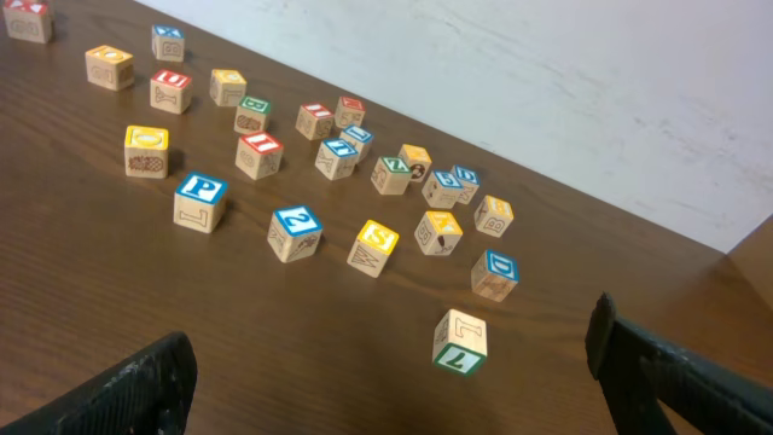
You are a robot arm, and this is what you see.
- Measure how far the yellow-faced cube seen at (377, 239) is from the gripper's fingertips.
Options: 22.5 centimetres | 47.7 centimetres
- 22.5 centimetres
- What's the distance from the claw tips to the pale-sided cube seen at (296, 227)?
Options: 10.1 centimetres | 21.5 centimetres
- 21.5 centimetres
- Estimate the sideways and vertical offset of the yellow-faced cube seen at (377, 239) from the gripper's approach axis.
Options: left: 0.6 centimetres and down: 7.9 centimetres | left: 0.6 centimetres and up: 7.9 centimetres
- left: 0.6 centimetres and down: 7.9 centimetres
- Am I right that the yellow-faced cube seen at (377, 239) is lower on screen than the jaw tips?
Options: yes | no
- no
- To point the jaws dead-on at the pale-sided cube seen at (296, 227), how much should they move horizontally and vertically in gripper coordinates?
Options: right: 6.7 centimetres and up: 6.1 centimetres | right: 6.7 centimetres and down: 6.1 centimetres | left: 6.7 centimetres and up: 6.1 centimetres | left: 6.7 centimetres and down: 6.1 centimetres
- left: 6.7 centimetres and down: 6.1 centimetres
